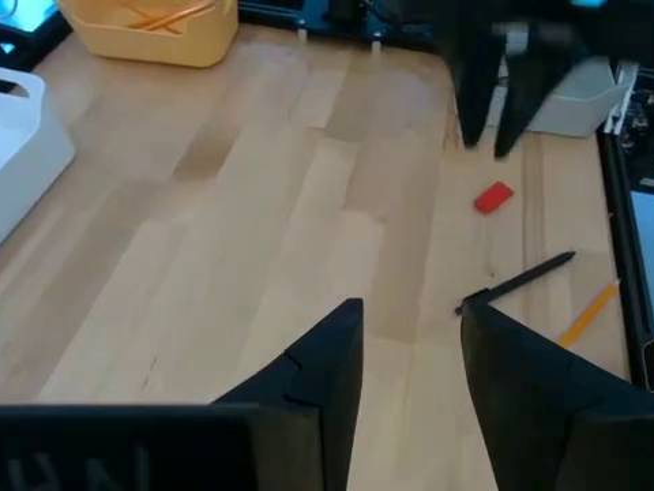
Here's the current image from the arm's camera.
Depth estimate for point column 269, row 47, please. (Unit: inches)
24.8 in

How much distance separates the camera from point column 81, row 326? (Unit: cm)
39.6 cm

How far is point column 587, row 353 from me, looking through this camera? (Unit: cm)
36.6 cm

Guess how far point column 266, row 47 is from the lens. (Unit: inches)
24.8 in

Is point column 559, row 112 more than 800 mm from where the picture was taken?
nope

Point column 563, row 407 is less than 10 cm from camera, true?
yep

